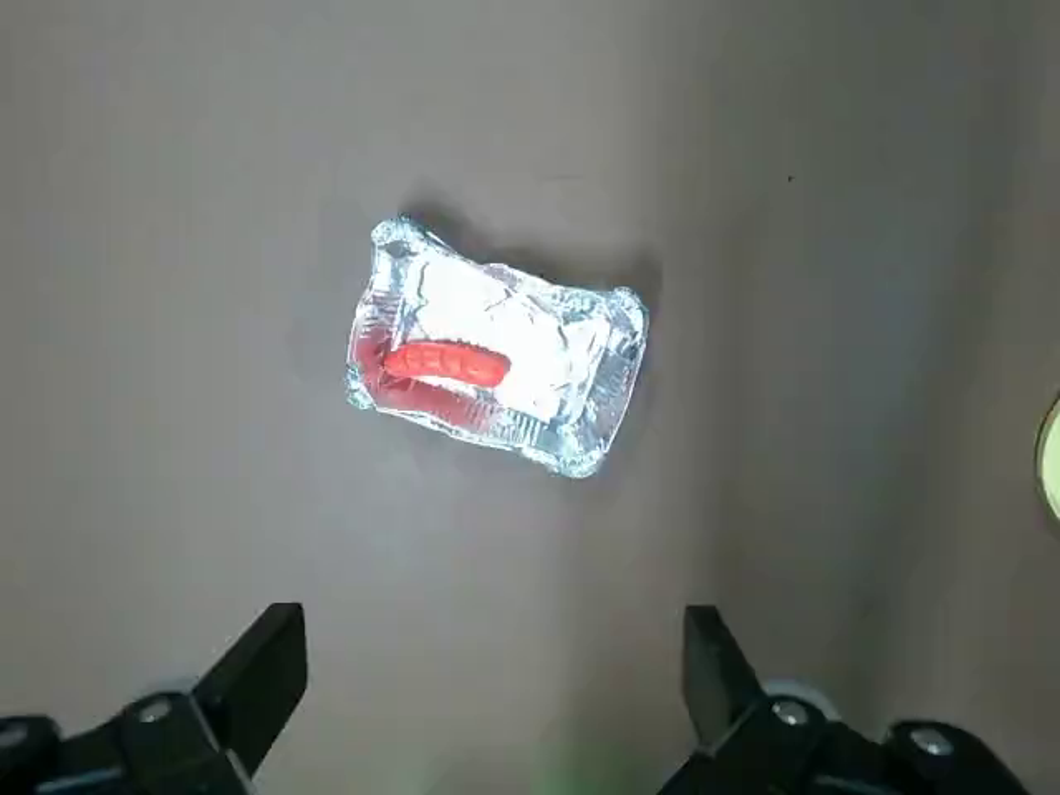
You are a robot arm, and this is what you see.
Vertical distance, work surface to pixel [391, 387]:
27 mm.
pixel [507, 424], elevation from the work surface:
25 mm.
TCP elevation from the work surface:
404 mm.
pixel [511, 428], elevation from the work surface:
27 mm.
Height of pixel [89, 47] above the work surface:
0 mm.
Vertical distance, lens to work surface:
543 mm.
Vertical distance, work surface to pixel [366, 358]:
27 mm.
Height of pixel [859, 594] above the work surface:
0 mm.
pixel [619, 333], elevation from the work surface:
43 mm.
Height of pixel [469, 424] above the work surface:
34 mm.
